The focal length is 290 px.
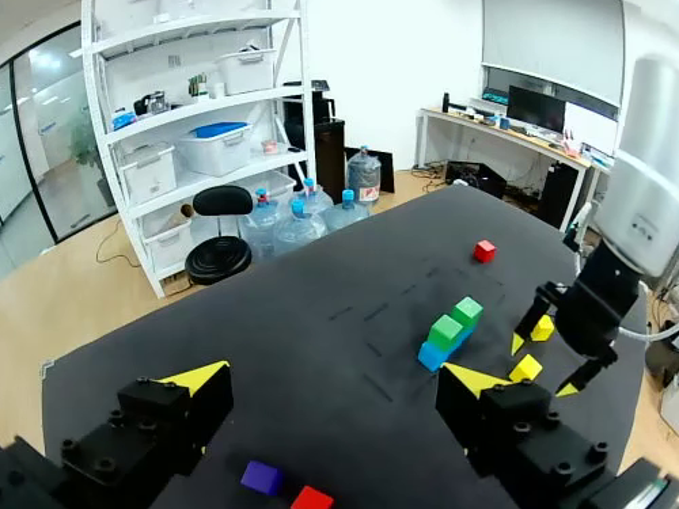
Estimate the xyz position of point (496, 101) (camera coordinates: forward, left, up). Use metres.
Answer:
(2.561, -1.790, 1.758)

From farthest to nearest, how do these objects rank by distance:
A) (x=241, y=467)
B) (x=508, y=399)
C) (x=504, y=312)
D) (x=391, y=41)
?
(x=391, y=41), (x=504, y=312), (x=241, y=467), (x=508, y=399)

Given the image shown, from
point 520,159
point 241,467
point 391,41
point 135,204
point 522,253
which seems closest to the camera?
point 241,467

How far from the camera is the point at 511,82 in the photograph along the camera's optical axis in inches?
94.09

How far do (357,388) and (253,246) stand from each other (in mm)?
1268

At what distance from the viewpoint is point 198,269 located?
3.604 ft

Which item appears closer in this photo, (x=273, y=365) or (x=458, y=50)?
(x=273, y=365)

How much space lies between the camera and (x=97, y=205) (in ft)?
7.705

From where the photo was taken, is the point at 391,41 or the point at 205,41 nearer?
the point at 205,41

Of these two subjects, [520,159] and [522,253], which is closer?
[522,253]

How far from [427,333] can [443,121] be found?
9.966 feet

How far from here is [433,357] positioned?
0.324 meters

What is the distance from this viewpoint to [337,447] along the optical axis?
0.846ft

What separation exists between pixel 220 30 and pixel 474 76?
2693 millimetres

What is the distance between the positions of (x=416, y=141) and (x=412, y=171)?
12.67 inches

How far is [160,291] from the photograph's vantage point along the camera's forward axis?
143.0cm

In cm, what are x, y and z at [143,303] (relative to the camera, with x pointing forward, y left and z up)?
(139.9, 117.1, -28.5)

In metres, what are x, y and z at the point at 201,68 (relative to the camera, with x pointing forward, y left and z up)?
(1.334, 0.836, 1.153)

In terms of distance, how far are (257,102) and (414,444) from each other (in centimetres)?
199.8

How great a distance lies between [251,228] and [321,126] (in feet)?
2.862

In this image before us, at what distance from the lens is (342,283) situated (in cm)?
47.4

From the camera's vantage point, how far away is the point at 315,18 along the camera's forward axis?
5.286 feet

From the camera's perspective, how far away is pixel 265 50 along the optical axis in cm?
111.8
